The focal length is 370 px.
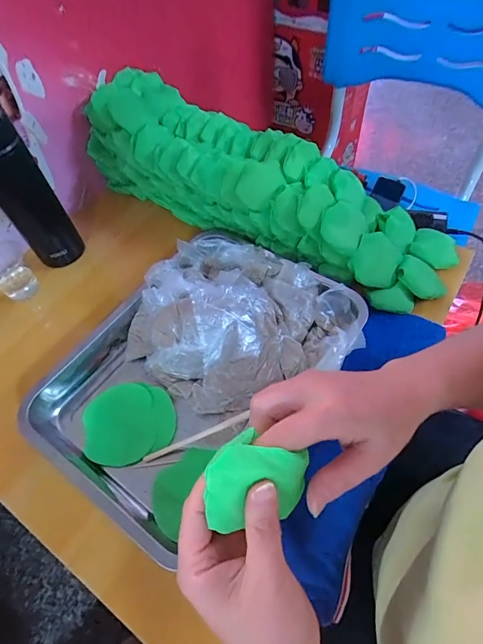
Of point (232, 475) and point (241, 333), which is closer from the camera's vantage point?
point (232, 475)

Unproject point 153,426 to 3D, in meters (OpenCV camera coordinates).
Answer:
(-0.098, 0.116, 0.413)

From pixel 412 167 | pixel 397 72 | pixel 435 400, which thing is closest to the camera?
pixel 435 400

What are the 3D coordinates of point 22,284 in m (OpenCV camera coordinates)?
(-0.349, -0.060, 0.591)

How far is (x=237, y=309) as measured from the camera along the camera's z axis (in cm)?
43.2

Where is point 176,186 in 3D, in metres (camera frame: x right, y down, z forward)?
(-0.104, -0.216, 0.593)

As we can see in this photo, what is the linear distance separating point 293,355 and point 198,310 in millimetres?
120

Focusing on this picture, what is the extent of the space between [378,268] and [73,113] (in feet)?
1.89

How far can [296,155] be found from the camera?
54.1 centimetres

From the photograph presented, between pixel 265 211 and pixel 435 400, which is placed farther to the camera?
pixel 265 211

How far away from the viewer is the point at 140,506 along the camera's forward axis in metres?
0.37

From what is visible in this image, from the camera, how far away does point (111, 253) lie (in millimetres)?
667

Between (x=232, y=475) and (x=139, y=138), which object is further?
(x=139, y=138)

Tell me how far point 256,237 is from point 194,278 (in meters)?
0.12

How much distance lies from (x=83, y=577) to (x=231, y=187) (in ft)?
1.59

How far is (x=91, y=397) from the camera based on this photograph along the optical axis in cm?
46.0

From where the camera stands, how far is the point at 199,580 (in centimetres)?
20.5

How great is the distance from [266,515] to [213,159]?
0.51m

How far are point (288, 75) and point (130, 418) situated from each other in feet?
4.40

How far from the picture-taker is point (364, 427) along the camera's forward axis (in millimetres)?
235

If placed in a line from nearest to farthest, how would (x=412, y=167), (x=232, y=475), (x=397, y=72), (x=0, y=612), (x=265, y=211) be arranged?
(x=232, y=475) < (x=265, y=211) < (x=0, y=612) < (x=397, y=72) < (x=412, y=167)

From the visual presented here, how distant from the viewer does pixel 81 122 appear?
2.154 feet

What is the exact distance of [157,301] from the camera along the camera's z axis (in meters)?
0.45
